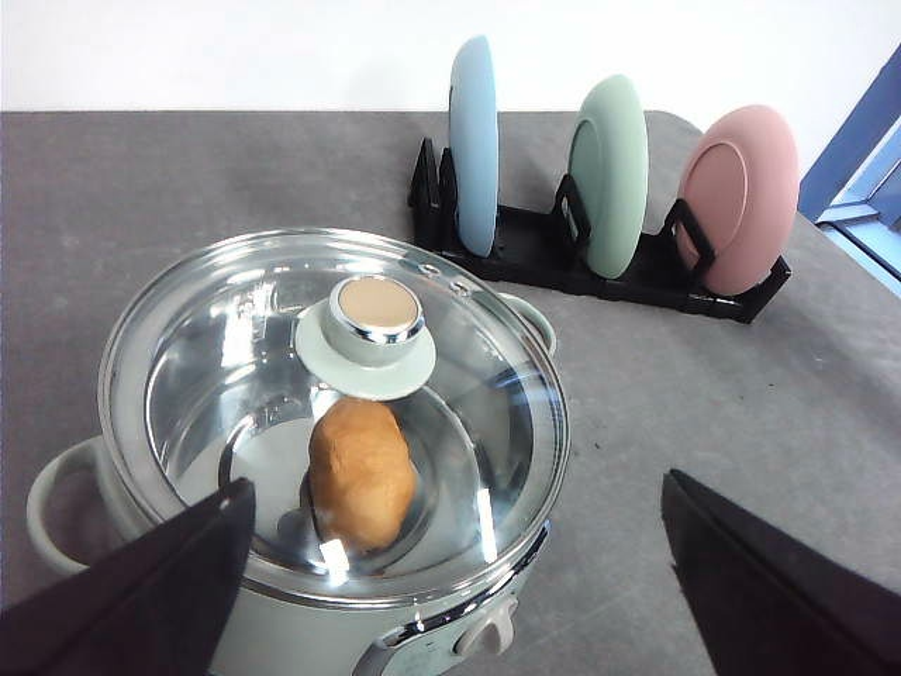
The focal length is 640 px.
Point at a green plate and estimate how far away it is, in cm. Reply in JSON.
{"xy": [608, 151], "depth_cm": 58.9}
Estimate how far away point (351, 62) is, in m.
0.79
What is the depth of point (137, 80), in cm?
68.0
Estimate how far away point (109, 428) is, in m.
0.28
